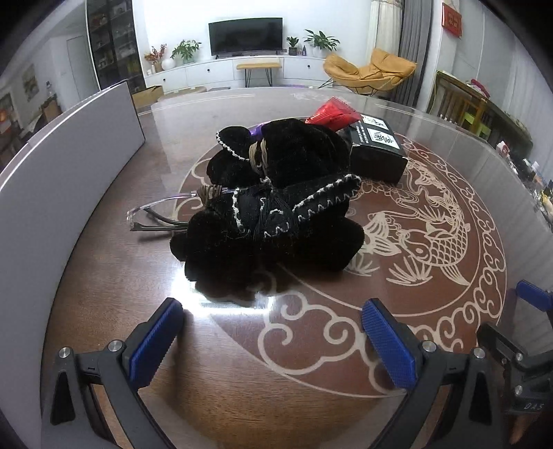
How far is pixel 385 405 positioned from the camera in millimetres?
81

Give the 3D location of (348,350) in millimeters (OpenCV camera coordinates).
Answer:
(44, 64, 105)

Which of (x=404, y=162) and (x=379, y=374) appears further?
(x=404, y=162)

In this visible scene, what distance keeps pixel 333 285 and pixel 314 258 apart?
21 mm

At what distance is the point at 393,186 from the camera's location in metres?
0.19

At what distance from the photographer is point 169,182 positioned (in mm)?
193

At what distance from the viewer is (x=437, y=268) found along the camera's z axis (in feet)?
0.43

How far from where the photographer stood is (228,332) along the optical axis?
0.372 ft

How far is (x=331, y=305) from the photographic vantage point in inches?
4.79

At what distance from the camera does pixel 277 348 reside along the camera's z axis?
10.8 cm

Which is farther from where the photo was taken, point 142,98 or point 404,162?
point 142,98

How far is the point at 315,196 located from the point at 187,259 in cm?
7.8

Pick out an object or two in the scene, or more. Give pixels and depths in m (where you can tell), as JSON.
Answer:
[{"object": "red packet", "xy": [333, 112], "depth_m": 0.186}, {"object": "round glass-topped table", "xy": [449, 214]}, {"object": "grey upright panel", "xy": [68, 159]}]

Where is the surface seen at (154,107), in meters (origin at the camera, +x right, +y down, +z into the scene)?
(-0.272, -0.306, 0.371)

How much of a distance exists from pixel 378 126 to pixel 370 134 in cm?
3.5

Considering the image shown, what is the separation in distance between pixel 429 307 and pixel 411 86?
2.54 metres

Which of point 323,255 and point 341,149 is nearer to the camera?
point 323,255

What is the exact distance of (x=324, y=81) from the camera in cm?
198.1
